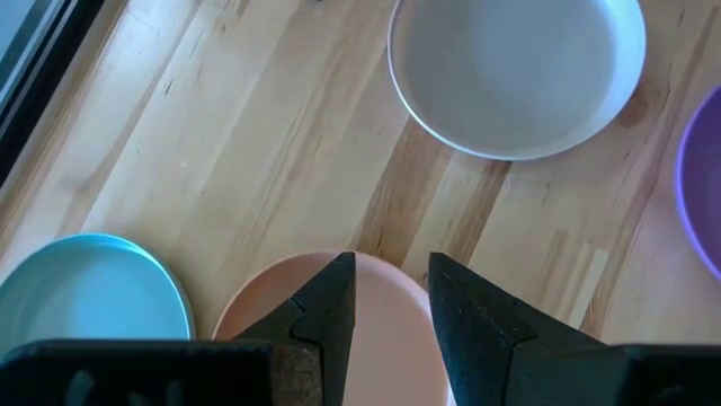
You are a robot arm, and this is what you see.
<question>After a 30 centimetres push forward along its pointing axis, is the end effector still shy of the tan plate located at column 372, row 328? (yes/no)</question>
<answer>no</answer>
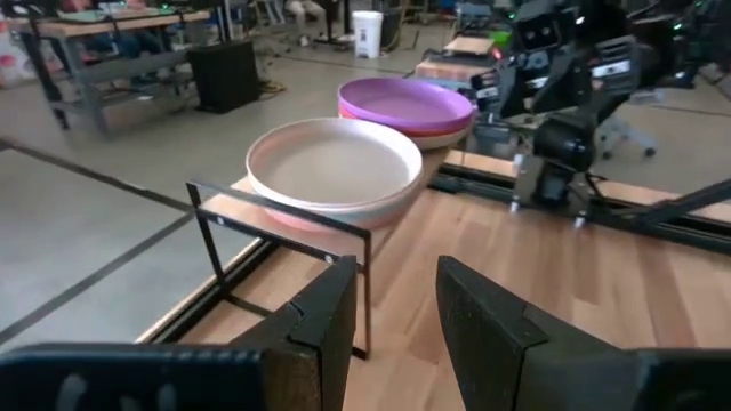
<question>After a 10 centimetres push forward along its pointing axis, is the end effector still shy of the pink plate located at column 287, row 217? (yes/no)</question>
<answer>yes</answer>
